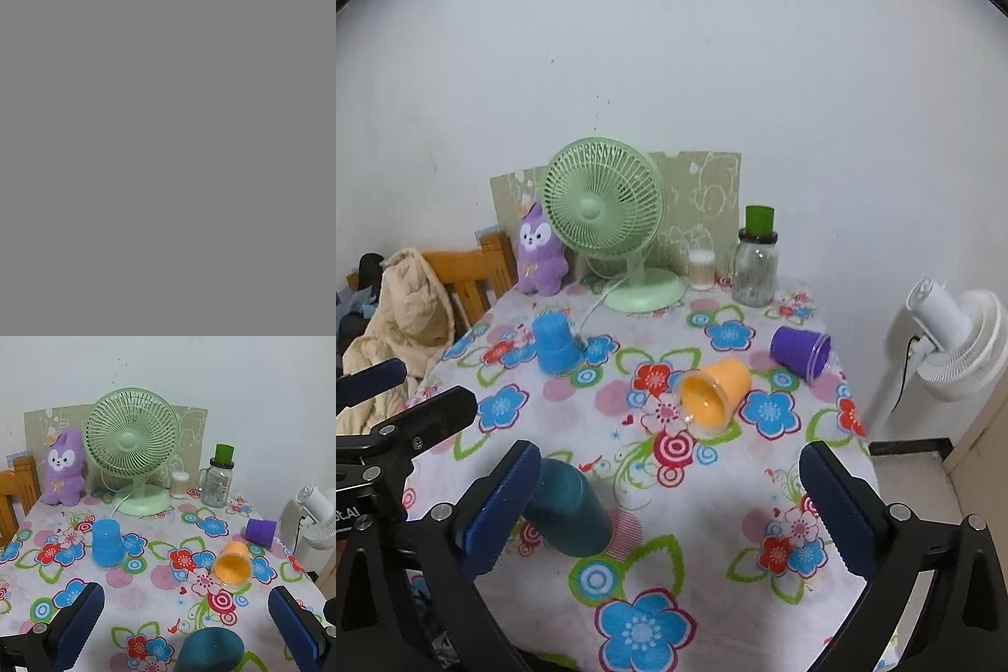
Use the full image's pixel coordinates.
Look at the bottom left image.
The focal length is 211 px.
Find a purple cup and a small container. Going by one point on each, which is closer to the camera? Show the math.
Purple cup: pixel (261, 532), depth ≈ 47.7 cm
Small container: pixel (180, 484), depth ≈ 64.4 cm
Comparison: 47.7 < 64.4
Closer: purple cup
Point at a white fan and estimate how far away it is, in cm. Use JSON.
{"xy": [327, 515], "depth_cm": 70.2}
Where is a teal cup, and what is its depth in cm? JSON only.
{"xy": [209, 657], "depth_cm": 16.9}
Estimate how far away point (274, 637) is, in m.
0.296
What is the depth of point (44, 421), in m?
0.489
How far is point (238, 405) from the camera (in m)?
0.606
